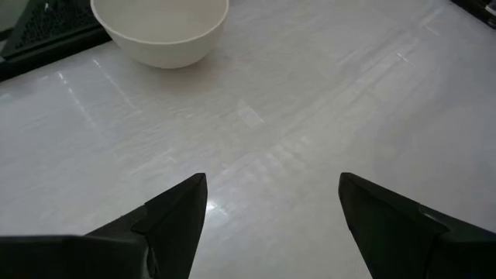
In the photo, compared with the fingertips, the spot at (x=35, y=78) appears higher.
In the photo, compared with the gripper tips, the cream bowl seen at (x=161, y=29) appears higher.
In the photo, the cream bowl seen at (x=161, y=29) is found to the left of the gripper.
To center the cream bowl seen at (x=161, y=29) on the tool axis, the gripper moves 129 mm left and 83 mm up.
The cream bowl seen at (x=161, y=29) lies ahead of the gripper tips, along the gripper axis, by 265 mm.
